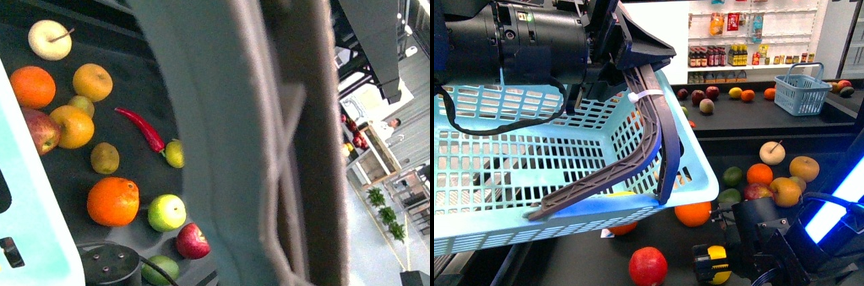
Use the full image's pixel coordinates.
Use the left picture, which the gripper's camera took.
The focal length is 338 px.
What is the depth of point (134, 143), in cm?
80.7
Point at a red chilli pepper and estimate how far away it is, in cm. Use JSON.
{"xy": [142, 129], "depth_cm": 83.7}
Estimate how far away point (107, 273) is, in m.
0.269
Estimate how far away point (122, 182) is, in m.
0.610
